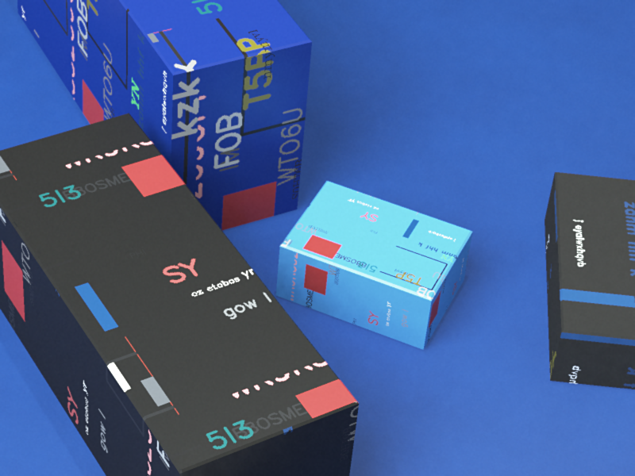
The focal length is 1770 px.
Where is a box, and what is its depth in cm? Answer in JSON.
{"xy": [373, 264], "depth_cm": 69.3}
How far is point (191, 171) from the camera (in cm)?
71.3
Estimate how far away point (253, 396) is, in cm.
59.3
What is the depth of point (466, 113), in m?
0.82
